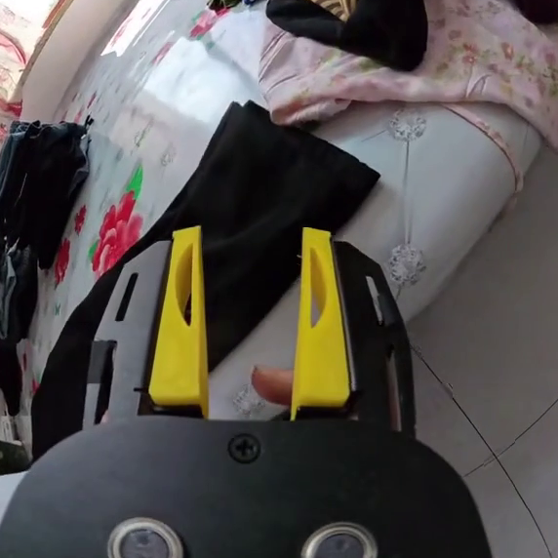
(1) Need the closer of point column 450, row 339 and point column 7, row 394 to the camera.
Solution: Point column 450, row 339
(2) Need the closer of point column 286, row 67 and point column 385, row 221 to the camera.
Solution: Point column 385, row 221
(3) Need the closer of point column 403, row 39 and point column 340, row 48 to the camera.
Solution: Point column 403, row 39
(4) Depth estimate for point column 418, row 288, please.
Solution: 19.6 cm
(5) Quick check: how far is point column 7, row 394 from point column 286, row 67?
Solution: 153.4 cm
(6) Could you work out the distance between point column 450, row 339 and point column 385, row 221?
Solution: 10.3 cm
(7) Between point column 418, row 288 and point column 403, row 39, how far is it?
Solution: 20.4 cm
